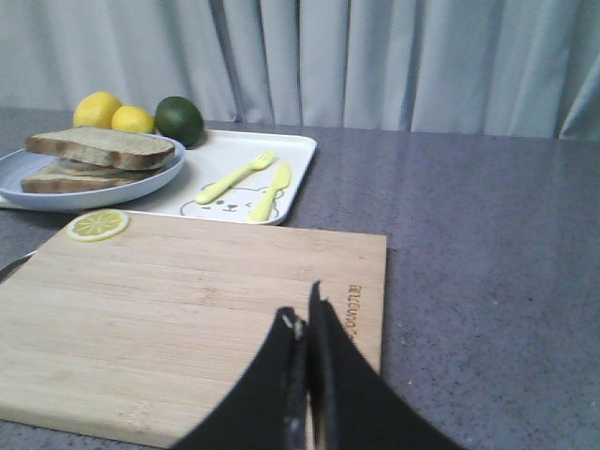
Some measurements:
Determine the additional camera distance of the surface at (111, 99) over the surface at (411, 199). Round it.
15 centimeters behind.
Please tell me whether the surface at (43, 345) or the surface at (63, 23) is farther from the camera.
The farther one is the surface at (63, 23).
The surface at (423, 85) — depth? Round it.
Approximately 73 centimeters.
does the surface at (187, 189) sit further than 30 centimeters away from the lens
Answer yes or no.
yes
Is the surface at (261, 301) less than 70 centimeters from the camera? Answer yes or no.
yes
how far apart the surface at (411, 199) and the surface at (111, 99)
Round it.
Just about 47 centimeters.
